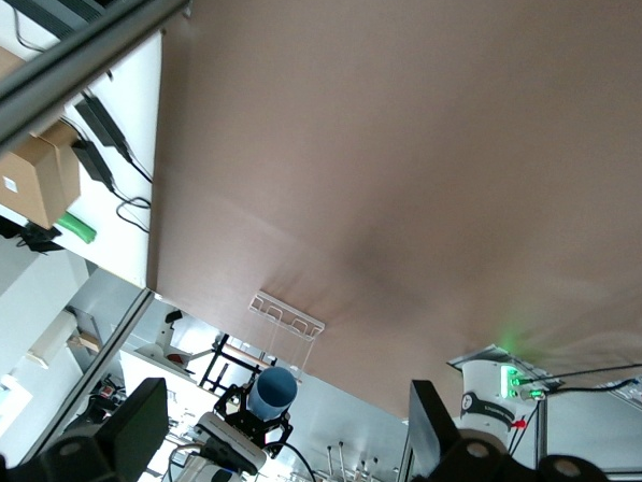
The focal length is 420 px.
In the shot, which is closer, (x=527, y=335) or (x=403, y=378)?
(x=527, y=335)

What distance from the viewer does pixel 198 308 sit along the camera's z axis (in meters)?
1.521

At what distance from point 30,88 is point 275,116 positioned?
0.358 metres

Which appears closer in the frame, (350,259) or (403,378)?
(350,259)

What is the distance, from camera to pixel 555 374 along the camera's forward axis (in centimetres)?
104.3

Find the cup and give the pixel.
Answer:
(273,390)

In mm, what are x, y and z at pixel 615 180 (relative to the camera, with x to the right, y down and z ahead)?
(426, -88, 595)

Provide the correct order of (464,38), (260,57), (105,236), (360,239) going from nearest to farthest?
(464,38) < (260,57) < (360,239) < (105,236)

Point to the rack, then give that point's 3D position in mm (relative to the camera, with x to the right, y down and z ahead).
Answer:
[287, 319], at (-105, 245, 1311)

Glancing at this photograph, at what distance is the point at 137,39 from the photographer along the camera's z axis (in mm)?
570

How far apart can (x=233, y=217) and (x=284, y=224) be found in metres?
0.137

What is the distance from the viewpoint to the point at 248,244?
1.069 metres

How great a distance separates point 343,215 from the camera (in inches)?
33.76

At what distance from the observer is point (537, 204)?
2.209 feet

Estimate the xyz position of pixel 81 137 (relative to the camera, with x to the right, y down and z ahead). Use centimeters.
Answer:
(-56.9, -24.6, 97.6)

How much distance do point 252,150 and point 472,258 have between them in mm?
483

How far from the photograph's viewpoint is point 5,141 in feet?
1.559

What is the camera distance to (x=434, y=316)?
1.027 metres

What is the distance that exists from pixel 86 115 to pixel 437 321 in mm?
929
